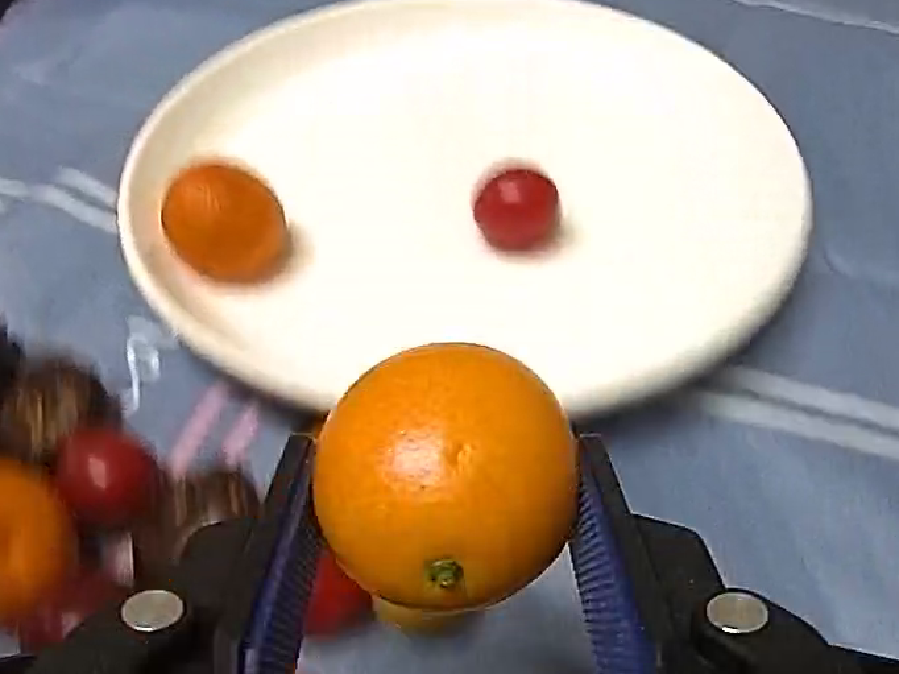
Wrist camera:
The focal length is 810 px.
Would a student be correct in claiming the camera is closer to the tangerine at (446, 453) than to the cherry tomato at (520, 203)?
yes
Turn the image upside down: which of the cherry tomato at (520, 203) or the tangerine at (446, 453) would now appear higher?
the tangerine
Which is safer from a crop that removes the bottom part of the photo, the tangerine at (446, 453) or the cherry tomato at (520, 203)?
the cherry tomato
